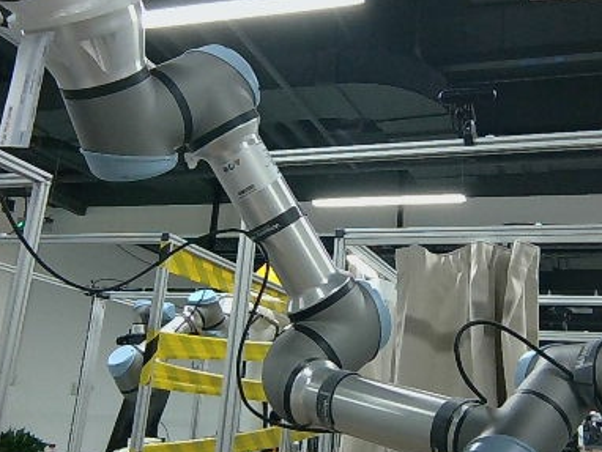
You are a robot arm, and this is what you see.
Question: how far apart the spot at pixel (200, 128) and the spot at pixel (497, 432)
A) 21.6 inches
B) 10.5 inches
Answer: A)

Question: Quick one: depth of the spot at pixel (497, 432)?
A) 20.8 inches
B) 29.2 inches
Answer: B)

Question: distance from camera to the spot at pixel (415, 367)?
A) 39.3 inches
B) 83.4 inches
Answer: B)

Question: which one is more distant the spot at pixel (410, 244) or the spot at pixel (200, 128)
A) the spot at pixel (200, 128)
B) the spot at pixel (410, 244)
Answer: B)

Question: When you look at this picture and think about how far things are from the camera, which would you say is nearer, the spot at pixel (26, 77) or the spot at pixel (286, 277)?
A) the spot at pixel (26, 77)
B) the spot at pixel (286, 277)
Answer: A)

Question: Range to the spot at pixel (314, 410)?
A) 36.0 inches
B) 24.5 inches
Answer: A)

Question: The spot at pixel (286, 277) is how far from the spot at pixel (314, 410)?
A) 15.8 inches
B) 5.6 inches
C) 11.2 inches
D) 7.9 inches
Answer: D)

